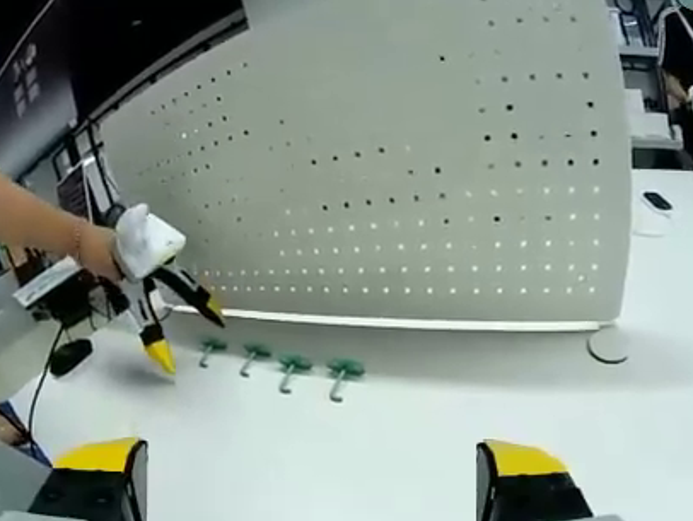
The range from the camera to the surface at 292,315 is 0.490 m.
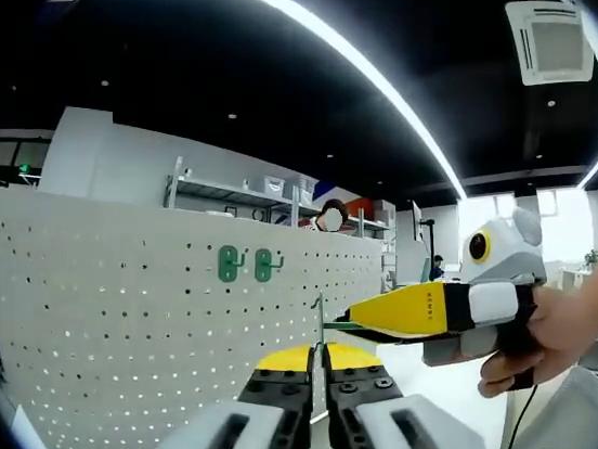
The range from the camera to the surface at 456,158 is 3.254 m.
